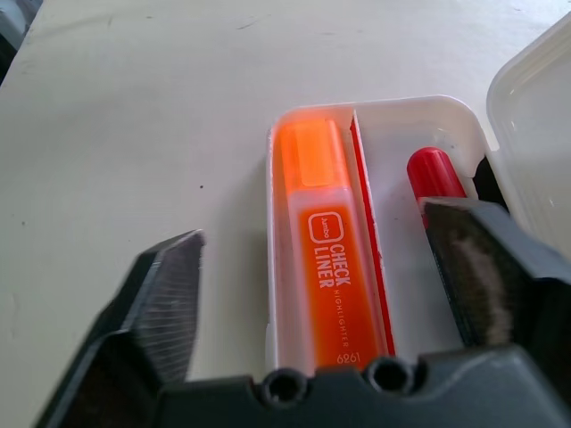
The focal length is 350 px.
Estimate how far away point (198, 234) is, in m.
0.102
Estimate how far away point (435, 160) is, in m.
0.135
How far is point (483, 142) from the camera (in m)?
0.143
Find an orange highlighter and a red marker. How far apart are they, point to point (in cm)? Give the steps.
Orange highlighter: pixel (325, 249), depth ~ 12.2 cm
Red marker: pixel (434, 175), depth ~ 13.3 cm
Difference in the image plane ~ 5.1 cm
Depth difference = 13.3 - 12.2 = 1.1 cm
Total distance = sqrt(difference in the image plane**2 + depth difference**2) = sqrt(5.1**2 + 1.1**2) = 5.2 cm
